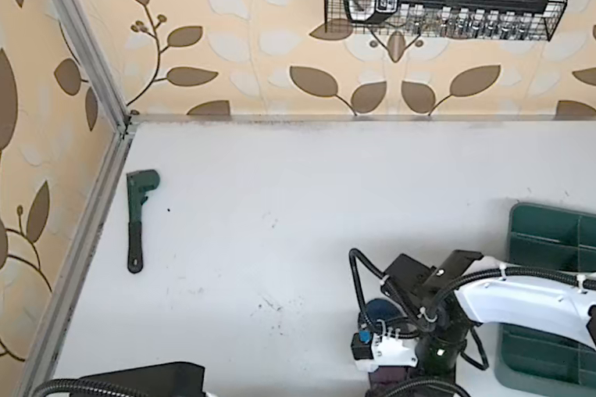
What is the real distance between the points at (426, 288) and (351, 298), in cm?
14.8
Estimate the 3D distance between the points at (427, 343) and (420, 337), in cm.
1.5
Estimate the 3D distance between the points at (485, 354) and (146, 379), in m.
0.418
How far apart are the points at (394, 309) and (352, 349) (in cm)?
8.4
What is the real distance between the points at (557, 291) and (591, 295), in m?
0.035
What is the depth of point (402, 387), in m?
0.680
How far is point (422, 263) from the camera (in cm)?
76.3
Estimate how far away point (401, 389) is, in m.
0.678
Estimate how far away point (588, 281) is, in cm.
53.5
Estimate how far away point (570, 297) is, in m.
0.539
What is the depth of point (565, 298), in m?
0.548
